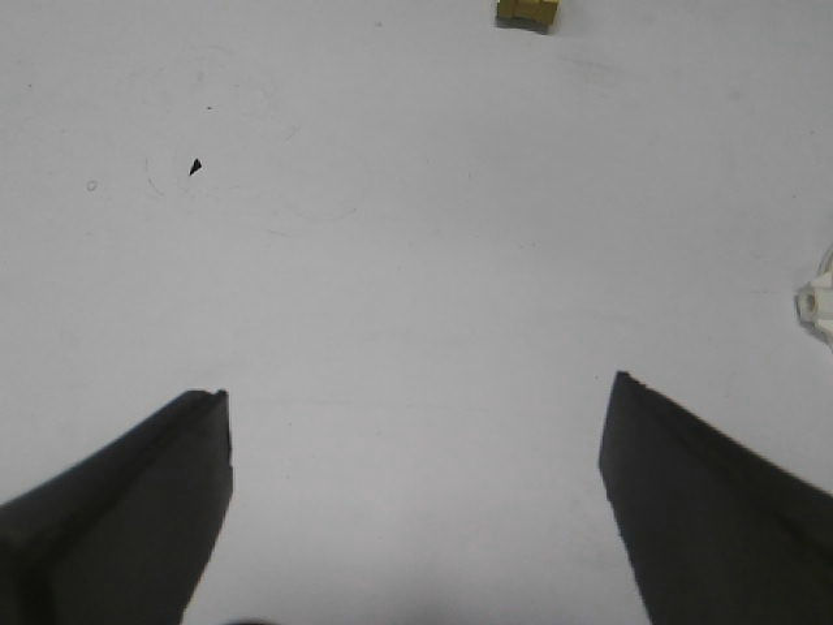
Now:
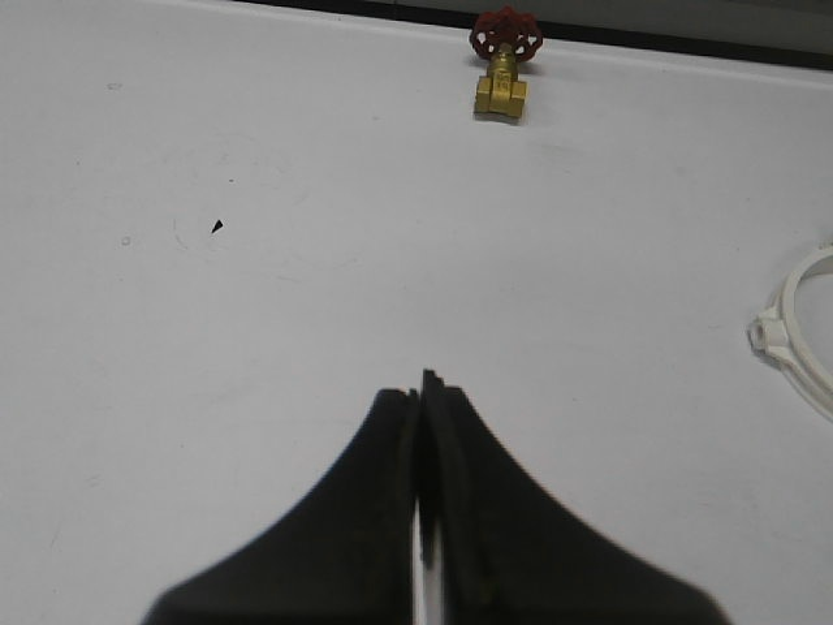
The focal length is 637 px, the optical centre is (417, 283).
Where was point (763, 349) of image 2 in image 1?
[812, 322]
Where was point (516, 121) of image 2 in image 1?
[545, 29]
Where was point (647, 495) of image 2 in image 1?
hidden
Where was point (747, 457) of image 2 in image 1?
[782, 446]
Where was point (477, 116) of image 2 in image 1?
[499, 23]
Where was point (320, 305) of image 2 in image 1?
[316, 265]
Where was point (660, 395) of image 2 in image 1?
[692, 374]
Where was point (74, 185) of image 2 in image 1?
[29, 114]
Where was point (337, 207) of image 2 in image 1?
[334, 143]
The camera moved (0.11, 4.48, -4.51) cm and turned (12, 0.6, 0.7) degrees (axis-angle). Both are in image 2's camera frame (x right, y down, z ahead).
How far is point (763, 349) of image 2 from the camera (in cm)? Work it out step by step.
Match in image 1: (812, 322)
Lens distortion: small
Without the rotation = (812, 322) rotated by (-12, -0.6, -0.7) degrees = (818, 454)
Disparity in y = 454 - 349 = 105 px
Pixels from centre = 454 - 283 = 171 px
Depth = (focal length * move down - pixels from centre * move ahead) / disparity = (637 * 4.48 - 171 * (-4.51)) / 105 = (2853.76 - (-771.21)) / 105 = 3624.97 / 105 = 34.5 cm
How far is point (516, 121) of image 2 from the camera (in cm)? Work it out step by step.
Match in image 1: (545, 29)
Lens distortion: small
Without the rotation = (545, 29) rotated by (-12, -0.6, -0.7) degrees = (529, 173)
Disparity in y = 173 - 121 = 52 px
Pixels from centre = 173 - 283 = -110 px
Depth = (focal length * move down - pixels from centre * move ahead) / disparity = (637 * 4.48 - (-110) * (-4.51)) / 52 = (2853.76 - 496.1) / 52 = 2357.66 / 52 = 45.3 cm
